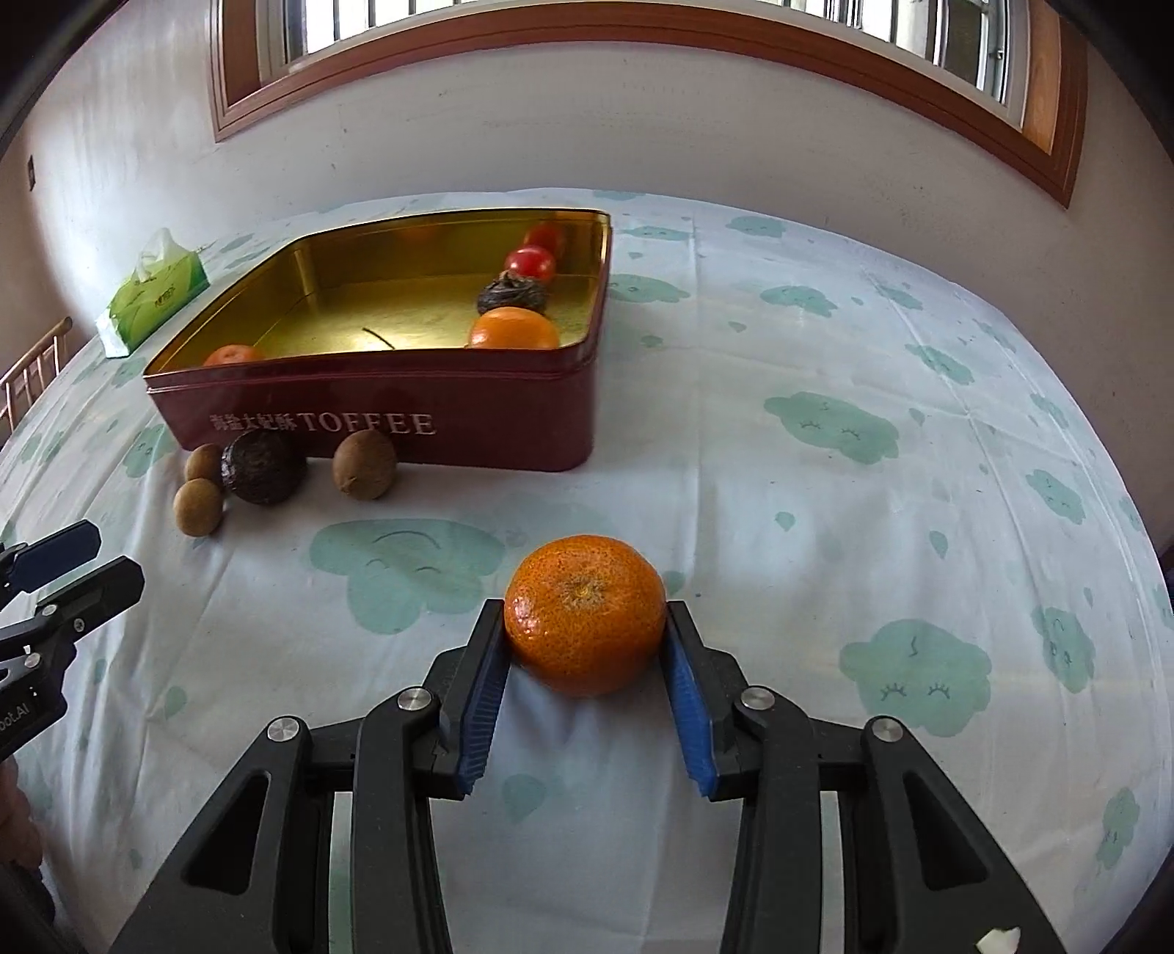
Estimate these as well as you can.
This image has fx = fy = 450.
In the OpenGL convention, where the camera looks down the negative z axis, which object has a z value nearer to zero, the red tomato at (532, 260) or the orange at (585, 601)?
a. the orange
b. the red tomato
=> a.
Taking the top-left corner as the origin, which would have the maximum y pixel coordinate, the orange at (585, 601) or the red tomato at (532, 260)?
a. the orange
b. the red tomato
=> a.
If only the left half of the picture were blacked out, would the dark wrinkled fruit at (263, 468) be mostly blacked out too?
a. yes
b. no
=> a.
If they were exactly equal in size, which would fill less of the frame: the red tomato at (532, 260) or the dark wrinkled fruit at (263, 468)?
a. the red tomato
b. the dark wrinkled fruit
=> a.
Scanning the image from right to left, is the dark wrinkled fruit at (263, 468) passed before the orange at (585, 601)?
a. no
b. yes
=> a.
